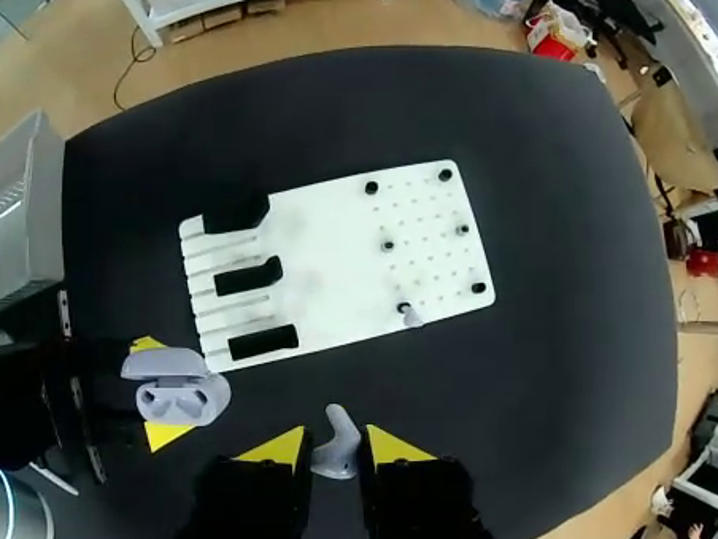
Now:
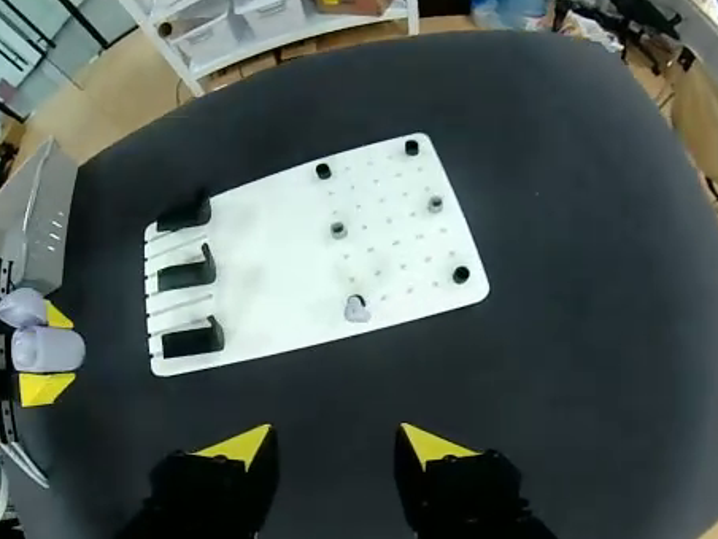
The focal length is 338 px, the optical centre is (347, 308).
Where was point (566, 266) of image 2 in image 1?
[547, 280]
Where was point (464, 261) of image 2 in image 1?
[481, 277]
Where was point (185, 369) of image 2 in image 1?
[245, 365]
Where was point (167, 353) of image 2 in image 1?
[238, 354]
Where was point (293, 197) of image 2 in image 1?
[343, 209]
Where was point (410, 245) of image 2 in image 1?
[441, 261]
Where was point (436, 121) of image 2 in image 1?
[457, 147]
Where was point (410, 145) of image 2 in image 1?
[444, 173]
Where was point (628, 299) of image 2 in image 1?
[587, 306]
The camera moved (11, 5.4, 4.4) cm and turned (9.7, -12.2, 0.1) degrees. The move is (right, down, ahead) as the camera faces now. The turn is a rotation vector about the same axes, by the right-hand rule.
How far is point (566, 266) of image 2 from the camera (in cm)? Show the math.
In image 1: (547, 280)
Lens distortion: too large to triangulate
Estimated depth ≈ 23.0 cm
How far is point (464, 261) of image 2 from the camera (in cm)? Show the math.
In image 1: (481, 277)
Lens distortion: too large to triangulate
Estimated depth ≈ 24.2 cm
